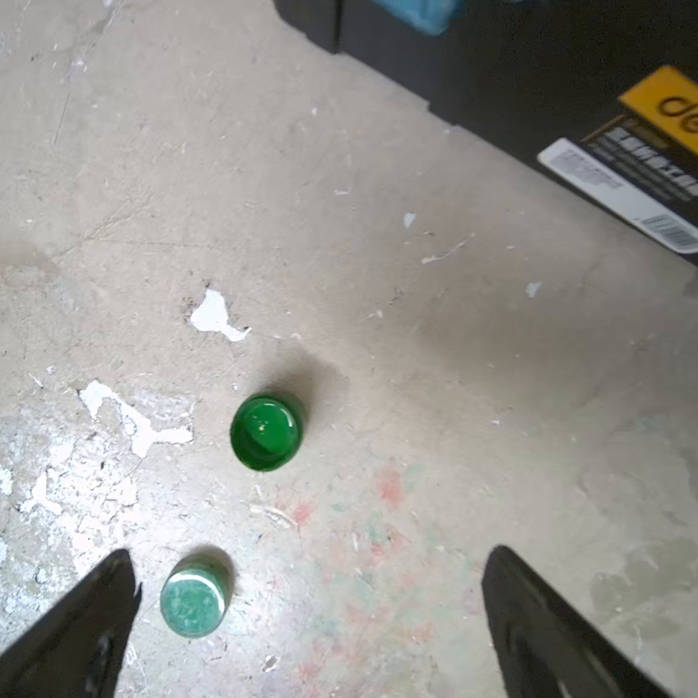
<question>Which way should the lid be pushed to move it toward the nearest side edge of the photo, right or left?</question>
<answer>Left</answer>
<question>Suppose the lid moved straight down the image without any sideways drift. Would it end up in the right half of the frame?</question>
<answer>No</answer>
